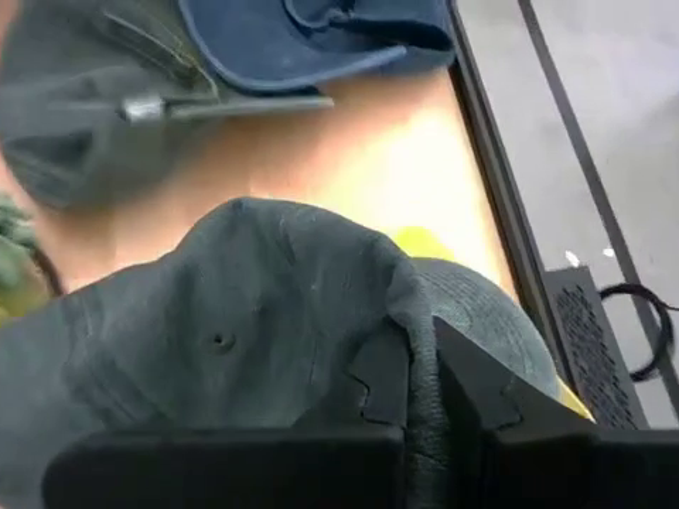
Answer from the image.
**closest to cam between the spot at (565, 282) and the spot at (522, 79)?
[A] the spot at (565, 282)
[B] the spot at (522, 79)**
A

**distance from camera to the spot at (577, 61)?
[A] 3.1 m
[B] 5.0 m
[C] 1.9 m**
C

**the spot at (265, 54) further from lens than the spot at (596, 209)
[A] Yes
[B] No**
B

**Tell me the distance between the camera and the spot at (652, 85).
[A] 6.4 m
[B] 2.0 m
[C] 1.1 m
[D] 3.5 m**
B

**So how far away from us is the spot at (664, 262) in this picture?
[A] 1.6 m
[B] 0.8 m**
A

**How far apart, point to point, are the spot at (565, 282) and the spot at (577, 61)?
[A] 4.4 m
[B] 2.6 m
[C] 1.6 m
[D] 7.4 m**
C

